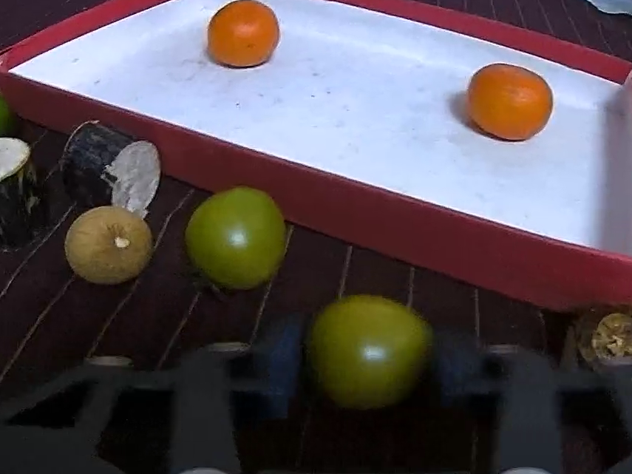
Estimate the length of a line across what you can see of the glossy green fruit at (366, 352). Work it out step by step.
Actual size ≈ 2.8 cm
Endpoints: (348, 407), (384, 298)
Apparent size = sqrt((384 - 348)^2 + (407 - 298)^2) = 115 px
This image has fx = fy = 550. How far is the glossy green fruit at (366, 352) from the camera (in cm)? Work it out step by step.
Distance = focal length * actual size / apparent size = 550 * 2.8 / 115 = 13.4 cm
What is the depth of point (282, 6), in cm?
36.8
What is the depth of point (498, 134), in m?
0.269
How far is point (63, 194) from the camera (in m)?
0.213
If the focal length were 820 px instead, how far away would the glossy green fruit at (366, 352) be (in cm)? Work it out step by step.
Distance = focal length * actual size / apparent size = 820 * 2.8 / 115 = 20.0 cm
